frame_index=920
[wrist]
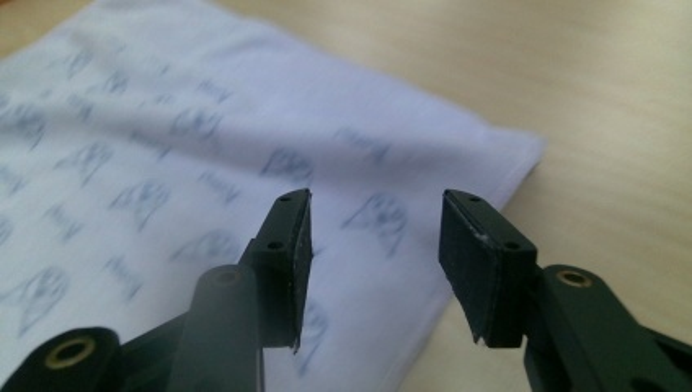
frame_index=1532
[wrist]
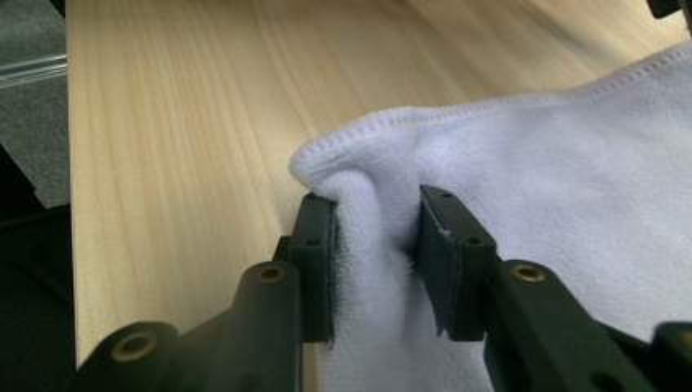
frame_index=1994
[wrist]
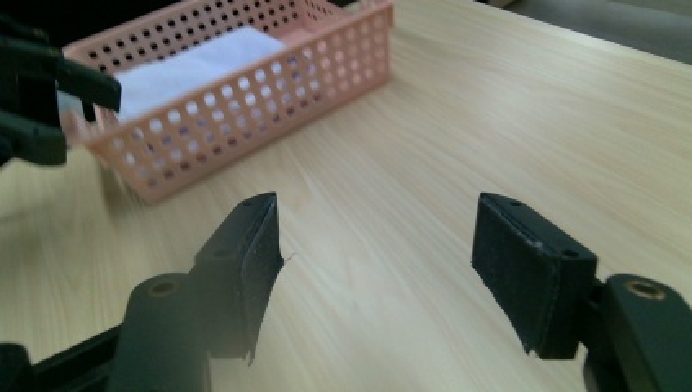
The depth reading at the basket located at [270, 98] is 31.4 cm.
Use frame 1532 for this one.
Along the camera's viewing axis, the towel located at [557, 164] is 12.0 cm out.
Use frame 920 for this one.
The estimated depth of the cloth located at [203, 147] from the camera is 20.4 cm.
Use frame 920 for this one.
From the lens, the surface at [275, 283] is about 7.3 cm away.
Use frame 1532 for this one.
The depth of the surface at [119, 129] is 13.3 cm.
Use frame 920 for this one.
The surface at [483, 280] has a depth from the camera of 7.7 cm.
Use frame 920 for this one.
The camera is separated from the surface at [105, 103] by 23.2 cm.
